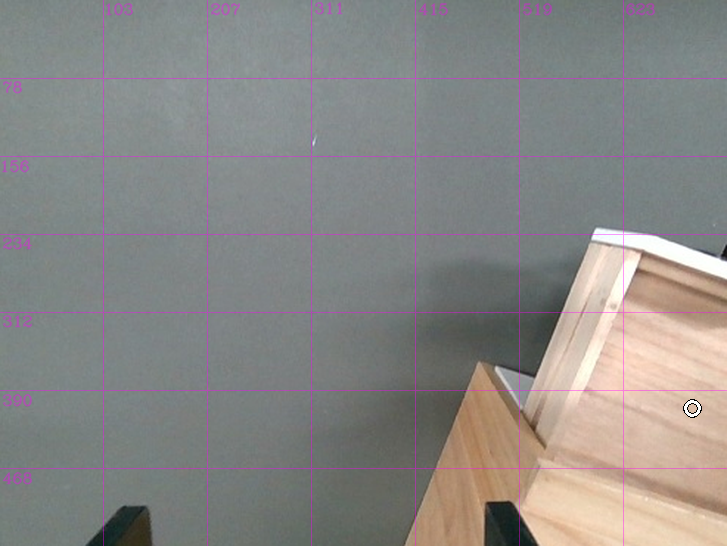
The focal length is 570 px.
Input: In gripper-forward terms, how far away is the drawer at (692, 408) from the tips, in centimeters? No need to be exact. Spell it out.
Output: twenty-three centimetres
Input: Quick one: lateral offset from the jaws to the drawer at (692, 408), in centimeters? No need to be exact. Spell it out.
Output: twenty-four centimetres right
